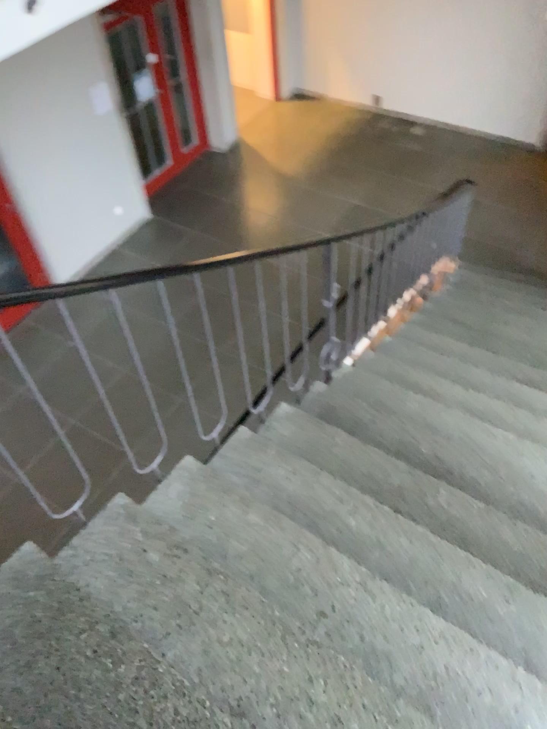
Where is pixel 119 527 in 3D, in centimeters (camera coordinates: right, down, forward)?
(-47, 52, 188)

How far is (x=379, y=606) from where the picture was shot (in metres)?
1.83

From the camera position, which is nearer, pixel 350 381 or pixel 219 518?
pixel 219 518

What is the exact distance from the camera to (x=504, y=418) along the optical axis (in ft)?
10.5

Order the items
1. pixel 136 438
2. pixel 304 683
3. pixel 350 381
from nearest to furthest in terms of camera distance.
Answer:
pixel 304 683, pixel 136 438, pixel 350 381

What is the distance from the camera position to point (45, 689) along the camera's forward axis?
4.72 ft

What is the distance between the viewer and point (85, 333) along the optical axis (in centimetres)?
155

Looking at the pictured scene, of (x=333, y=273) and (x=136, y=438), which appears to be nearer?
(x=136, y=438)

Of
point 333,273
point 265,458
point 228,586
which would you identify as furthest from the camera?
point 333,273

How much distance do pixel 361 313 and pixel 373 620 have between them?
1.77m

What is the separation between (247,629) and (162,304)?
0.93 meters

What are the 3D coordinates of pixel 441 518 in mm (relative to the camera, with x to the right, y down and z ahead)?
(648, 618, 2336)

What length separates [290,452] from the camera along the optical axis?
2504mm

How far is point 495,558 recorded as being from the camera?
2.20 m

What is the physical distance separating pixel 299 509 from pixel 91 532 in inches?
29.6

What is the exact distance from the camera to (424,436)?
9.43ft

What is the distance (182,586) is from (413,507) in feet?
3.38

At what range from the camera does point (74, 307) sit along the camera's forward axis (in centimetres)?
150

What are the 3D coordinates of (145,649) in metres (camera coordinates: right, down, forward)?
(-0.32, 0.73, 1.52)

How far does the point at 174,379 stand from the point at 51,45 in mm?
1106

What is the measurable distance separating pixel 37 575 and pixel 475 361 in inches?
118

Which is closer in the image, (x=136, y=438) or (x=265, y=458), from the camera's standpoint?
(x=136, y=438)

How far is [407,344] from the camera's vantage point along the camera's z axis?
384 cm
